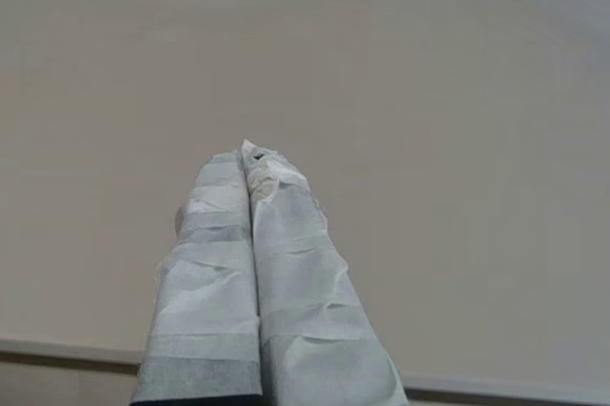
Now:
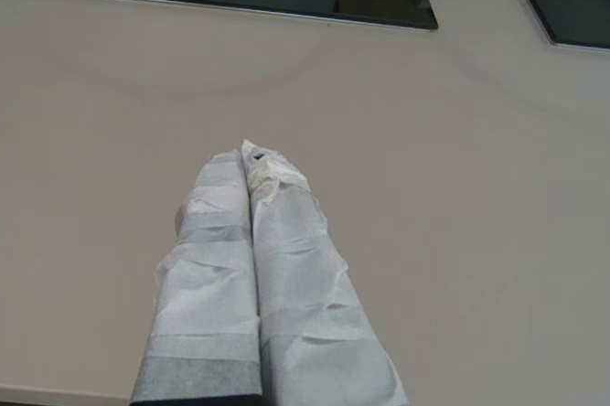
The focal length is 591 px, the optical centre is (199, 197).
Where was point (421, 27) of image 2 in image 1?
out of view
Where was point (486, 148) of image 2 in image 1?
[520, 79]
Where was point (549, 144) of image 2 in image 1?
[590, 75]
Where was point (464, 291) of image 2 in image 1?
[488, 235]
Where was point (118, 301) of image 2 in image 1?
[124, 244]
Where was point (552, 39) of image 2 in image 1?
out of view
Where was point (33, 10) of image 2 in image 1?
out of view
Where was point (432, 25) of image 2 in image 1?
out of view
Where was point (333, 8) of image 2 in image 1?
out of view
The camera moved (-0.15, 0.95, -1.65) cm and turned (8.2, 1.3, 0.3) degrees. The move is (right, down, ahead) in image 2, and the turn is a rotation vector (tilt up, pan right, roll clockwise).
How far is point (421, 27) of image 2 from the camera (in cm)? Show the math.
Match in image 1: out of view, so can't triangulate
Estimated depth: about 39.7 cm
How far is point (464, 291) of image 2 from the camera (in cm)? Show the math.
Match in image 1: (488, 235)
Lens distortion: small
Without the rotation = (488, 235) rotated by (-8.2, -1.3, -0.3) degrees = (477, 319)
Shift in y = 319 - 291 = 28 px
Pixels from centre = 319 - 197 = 122 px
Depth = (focal length * move down - pixels from centre * move ahead) / shift = (591 * 0.95 - 122 * (-1.65)) / 28 = (561.45 - (-201.3)) / 28 = 762.75 / 28 = 27.2 cm
